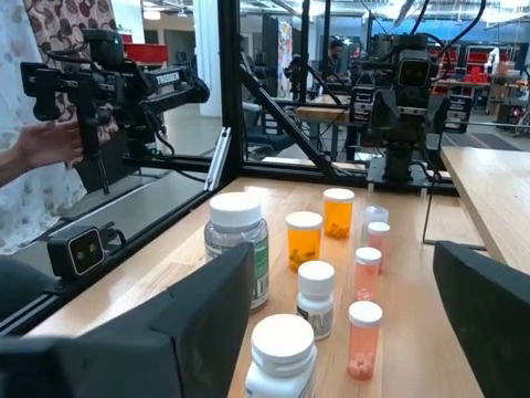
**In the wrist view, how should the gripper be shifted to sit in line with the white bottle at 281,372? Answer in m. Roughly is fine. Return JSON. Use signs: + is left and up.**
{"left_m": 0.03, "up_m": -0.11}

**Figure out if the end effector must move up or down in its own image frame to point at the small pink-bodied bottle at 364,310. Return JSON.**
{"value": "down"}

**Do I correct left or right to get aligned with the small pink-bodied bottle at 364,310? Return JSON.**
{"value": "right"}

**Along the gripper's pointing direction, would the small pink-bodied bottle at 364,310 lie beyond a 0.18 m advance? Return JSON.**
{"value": false}

